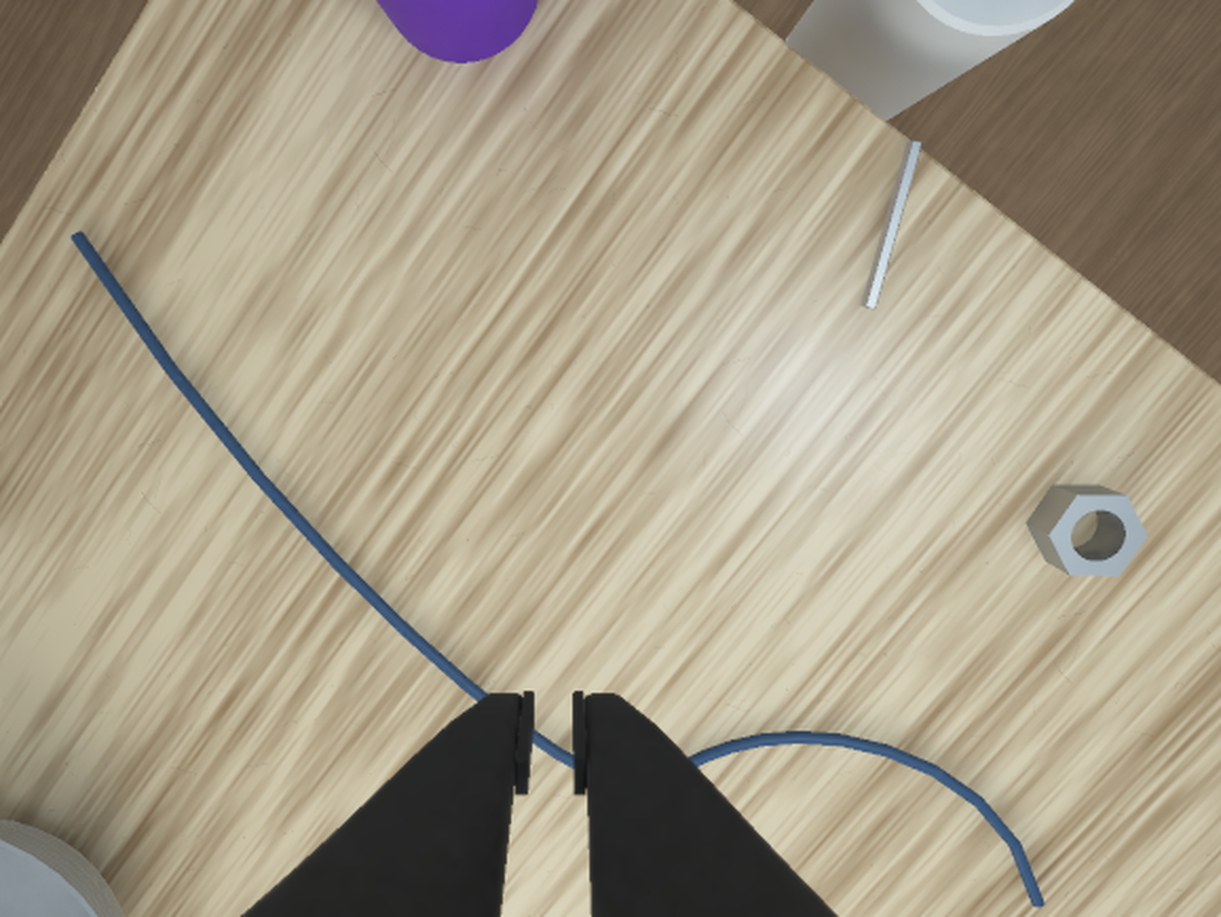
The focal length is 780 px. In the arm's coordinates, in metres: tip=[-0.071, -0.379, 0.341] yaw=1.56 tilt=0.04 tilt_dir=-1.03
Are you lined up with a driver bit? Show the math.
Driver bit: at (892, 225)
Going straight down, the gripper lands at: (583, 432)
Error right in the picture ≈ 0.141 m
Error up in the picture ≈ 0.100 m
Picture right, in the arm's axes = (cos(yaw), sin(yaw)) = (cos(1.56), sin(1.56)) = (0.011, 1.000)
Picture up, in the arm's axes = (-sin(yaw), cos(yaw)) = (-1.000, 0.011)
Move = error right * picture right + error up * picture up = 0.141 * (0.011, 1.000) + 0.100 * (-1.000, 0.011) = (-0.098, 0.142) m
New position = tip + move = (-0.071, -0.379) + (-0.098, 0.142) = (-0.169, -0.237) m
Distance to move = sqrt((-0.098)^2 + 0.142^2) = 0.173 m
Lined up (within 0.02 m)? 0.173 >= 0.02, so no
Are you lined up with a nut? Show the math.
Nut: at (1107, 535)
Going straight down, the gripper lands at: (583, 432)
Error right in the picture ≈ 0.250 m
Error up in the picture ≈ -0.045 m
Picture right, in the arm's axes = (cos(yaw), sin(yaw)) = (cos(1.56), sin(1.56)) = (0.011, 1.000)
Picture up, in the arm's axes = (-sin(yaw), cos(yaw)) = (-1.000, 0.011)
Move = error right * picture right + error up * picture up = 0.250 * (0.011, 1.000) + (-0.045) * (-1.000, 0.011) = (0.048, 0.250) m
New position = tip + move = (-0.071, -0.379) + (0.048, 0.250) = (-0.023, -0.129) m
Distance to move = sqrt(0.048^2 + 0.250^2) = 0.255 m
Lined up (within 0.02 m)? 0.255 >= 0.02, so no
